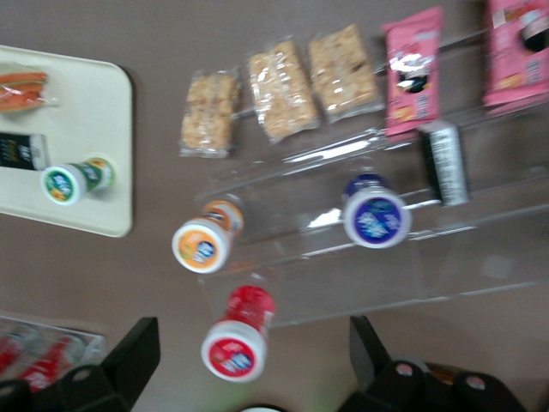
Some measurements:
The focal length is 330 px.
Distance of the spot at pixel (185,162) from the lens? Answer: ~48.9 cm
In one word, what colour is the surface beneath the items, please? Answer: Grey
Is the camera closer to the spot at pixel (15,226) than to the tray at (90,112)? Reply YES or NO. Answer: NO
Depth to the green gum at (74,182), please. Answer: ~43.6 cm
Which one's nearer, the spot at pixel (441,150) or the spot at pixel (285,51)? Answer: the spot at pixel (441,150)
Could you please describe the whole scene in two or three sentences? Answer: Several small bottles with white lids, along with wrapped snack bars and pink packets, are laid out on a flat surface and a clear plastic stand. A pale tray on the left holds a few more small items. Black gripper fingers are visible along the bottom edge.
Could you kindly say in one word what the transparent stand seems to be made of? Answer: Plastic
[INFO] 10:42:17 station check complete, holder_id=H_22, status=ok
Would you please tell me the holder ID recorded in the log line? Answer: The holder ID recorded is H_22.
